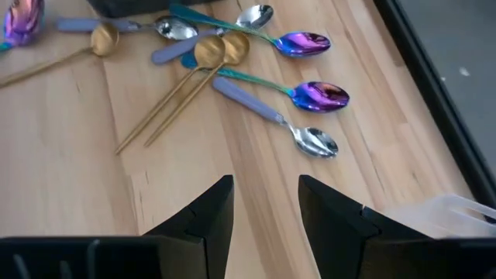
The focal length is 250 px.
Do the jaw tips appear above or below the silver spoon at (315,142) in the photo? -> below
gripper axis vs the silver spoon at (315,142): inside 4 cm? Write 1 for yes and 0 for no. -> 0
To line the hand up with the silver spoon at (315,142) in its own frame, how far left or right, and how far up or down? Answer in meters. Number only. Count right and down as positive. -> [0.069, 0.049]
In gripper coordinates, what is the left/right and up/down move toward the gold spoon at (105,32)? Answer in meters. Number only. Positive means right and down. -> [-0.174, -0.072]
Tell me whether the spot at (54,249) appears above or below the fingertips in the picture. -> below
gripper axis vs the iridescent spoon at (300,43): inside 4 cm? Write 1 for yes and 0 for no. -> 0
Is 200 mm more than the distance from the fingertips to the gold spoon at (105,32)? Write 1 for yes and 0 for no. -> 0
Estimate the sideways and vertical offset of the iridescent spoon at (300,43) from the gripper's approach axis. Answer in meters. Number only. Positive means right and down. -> [0.056, -0.059]
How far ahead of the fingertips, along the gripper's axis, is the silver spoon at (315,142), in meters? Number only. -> 0.177
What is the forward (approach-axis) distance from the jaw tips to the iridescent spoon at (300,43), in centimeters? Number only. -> 24.4
